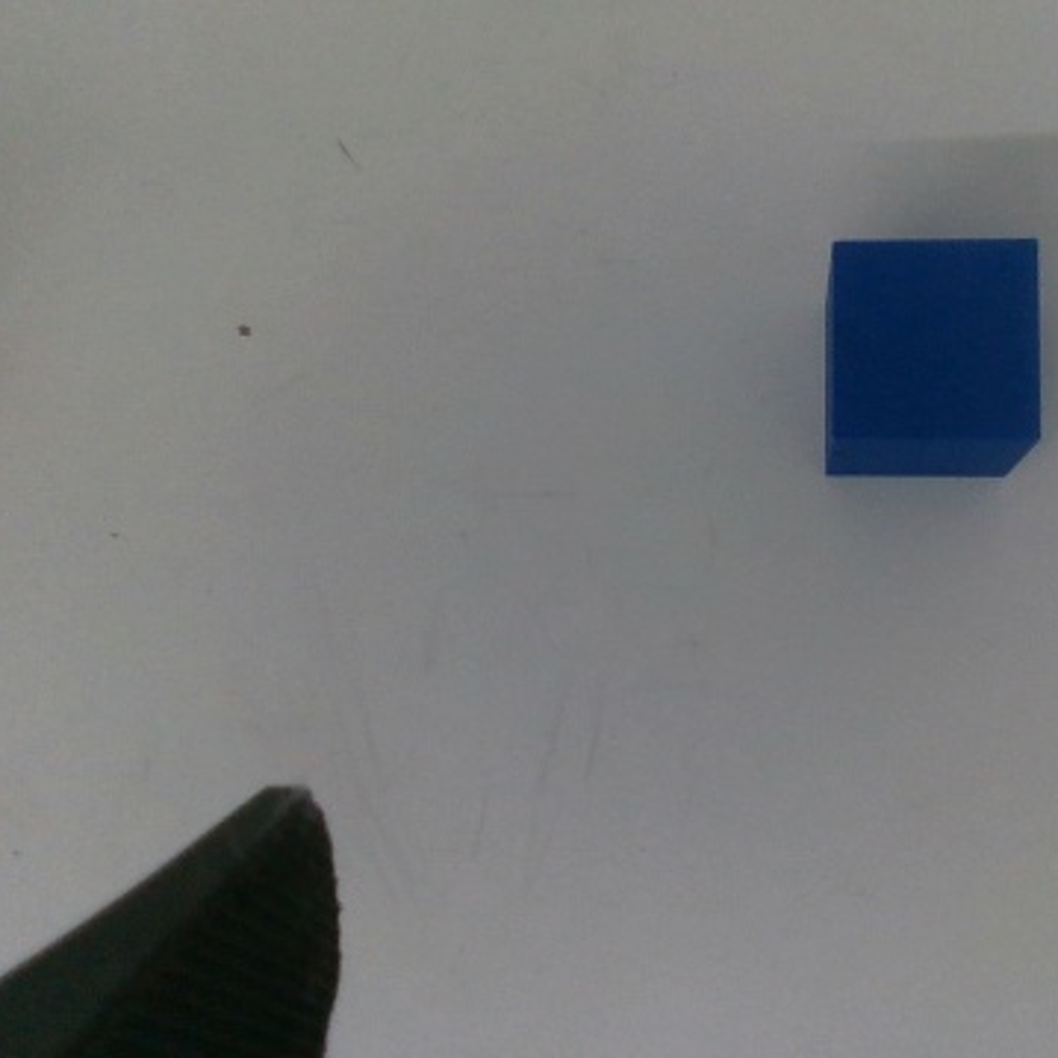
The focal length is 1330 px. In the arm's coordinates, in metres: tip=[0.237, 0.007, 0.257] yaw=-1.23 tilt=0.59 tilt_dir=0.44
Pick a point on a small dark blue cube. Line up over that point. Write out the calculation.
Small dark blue cube: at (935, 310)
Spot straight below the gripper: (754, 868)
Error right in the picture ~ 0.045 m
Error up in the picture ~ 0.127 m
Picture right, in the arm's axes = (cos(yaw), sin(yaw)) = (cos(-1.23), sin(-1.23)) = (0.334, -0.942)
Picture up, in the arm's axes = (-sin(yaw), cos(yaw)) = (0.942, 0.334)
Move = error right * picture right + error up * picture up = 0.045 * (0.334, -0.942) + 0.127 * (0.942, 0.334) = (0.135, 0.000) m
Target = tip + move = (0.237, 0.007) + (0.135, 0.000) = (0.372, 0.007) m
Length of the move = sqrt(0.135**2 + 0.000**2) = 0.135 m
Lined up before moving (within 0.02 m)? 0.135 >= 0.02, so no
